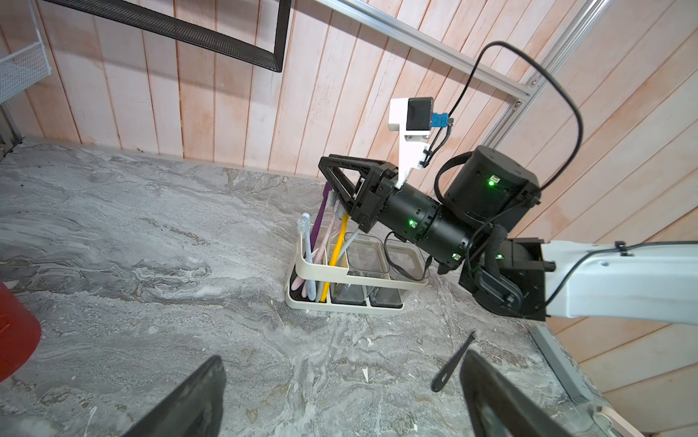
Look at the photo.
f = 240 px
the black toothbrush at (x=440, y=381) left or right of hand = Right.
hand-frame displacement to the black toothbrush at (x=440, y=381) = 16.2 centimetres right, 31.3 centimetres down, 18.8 centimetres forward.
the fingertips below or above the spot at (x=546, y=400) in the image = Above.
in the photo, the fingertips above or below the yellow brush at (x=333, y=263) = Below.
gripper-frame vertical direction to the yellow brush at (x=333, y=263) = Down.
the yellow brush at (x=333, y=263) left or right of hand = Left.
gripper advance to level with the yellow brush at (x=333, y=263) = 22.9 centimetres.
